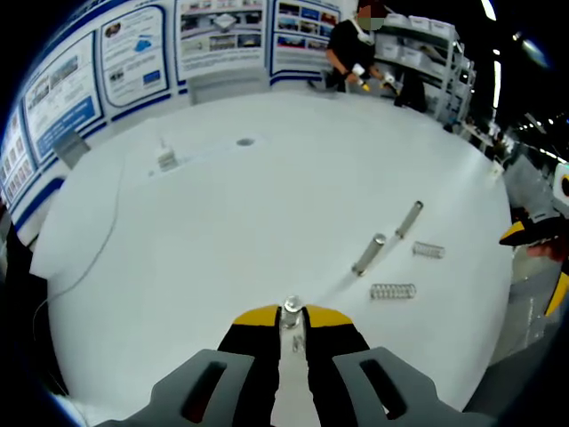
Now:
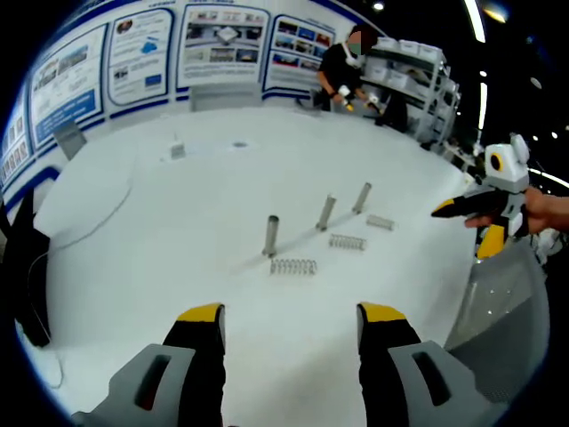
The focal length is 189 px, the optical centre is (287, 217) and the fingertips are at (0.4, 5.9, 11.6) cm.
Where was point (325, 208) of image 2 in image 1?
[369, 251]
